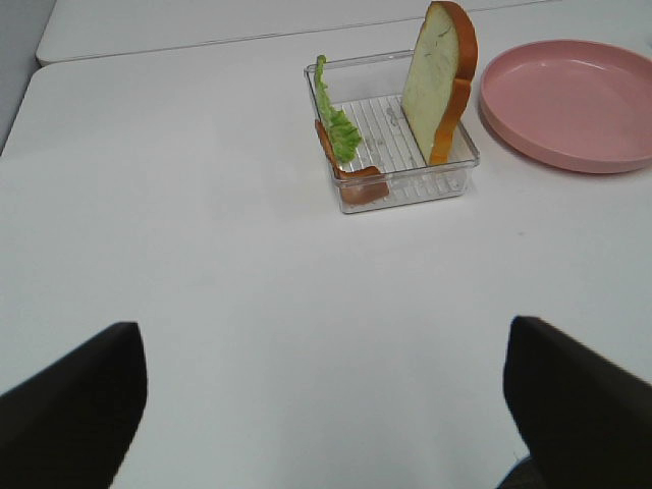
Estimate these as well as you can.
Tell me how far the end effector's fingertips are from the white bread slice near (444, 60). 395 mm
